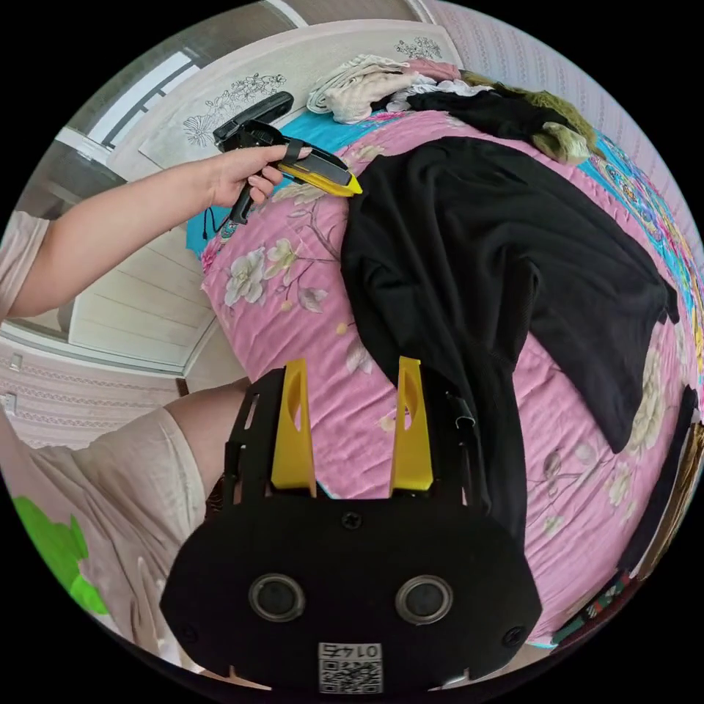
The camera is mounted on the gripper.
Question: How far from the camera would you say the surface at (339, 396) is? A rough figure will do. Spell it out.
Answer: twenty-one centimetres

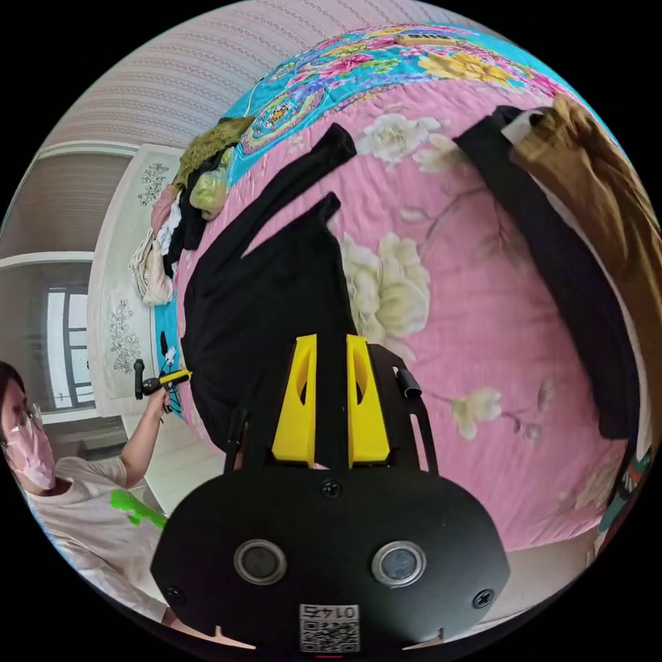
Question: How far from the camera would you say the surface at (461, 454) is? A rough figure will do. Spell it out.
Answer: fourteen centimetres

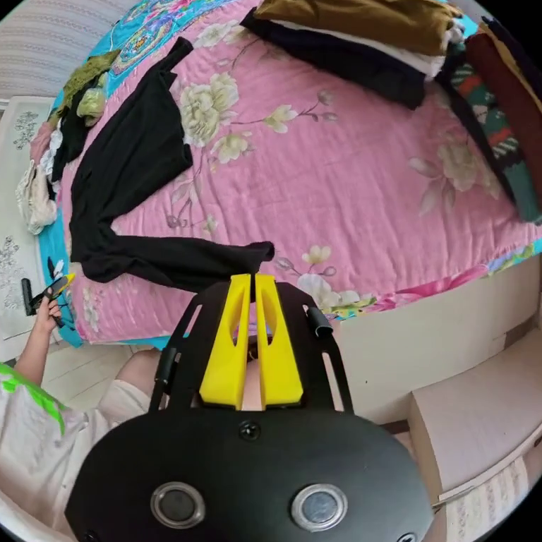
Question: How far from the camera would you say the surface at (347, 272) is? A rough figure will do. Spell it out.
Answer: twenty-six centimetres

